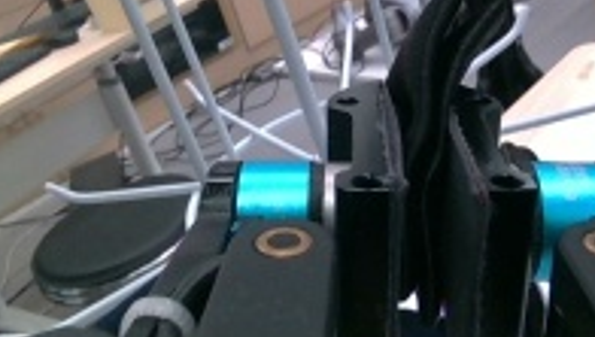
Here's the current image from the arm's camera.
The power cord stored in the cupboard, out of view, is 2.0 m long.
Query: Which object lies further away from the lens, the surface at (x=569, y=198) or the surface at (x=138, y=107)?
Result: When the surface at (x=569, y=198) and the surface at (x=138, y=107) are compared by camera distance, the farther is the surface at (x=138, y=107).
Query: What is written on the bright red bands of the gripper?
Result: The bands are blue, not red.
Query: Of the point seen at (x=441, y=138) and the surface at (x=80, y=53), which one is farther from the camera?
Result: Ranking the surface at (x=80, y=53) and the point seen at (x=441, y=138) by depth, the farther comes out as the surface at (x=80, y=53).
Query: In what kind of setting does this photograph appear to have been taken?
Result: It appears to have been taken indoors, in a cluttered room with furniture and cables.
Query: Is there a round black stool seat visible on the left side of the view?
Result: Yes, there is.
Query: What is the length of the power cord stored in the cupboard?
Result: The power cord stored in the cupboard is 2.0 m long.
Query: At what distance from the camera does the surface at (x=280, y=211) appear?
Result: Relative to the camera, the surface at (x=280, y=211) sits at a depth of 87 millimeters.
